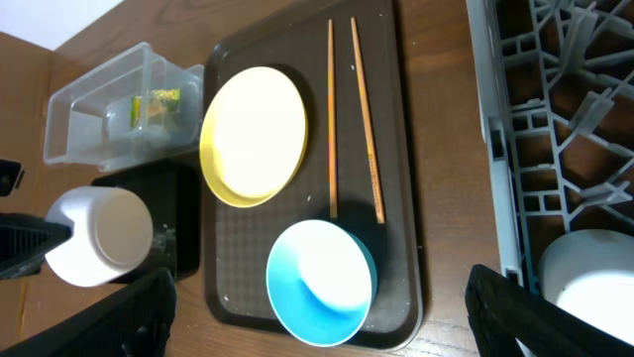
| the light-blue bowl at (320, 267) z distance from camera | 14.1 inches. |
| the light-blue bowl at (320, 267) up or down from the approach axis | Down. |
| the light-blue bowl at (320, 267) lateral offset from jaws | Right: 0.2 inches. |
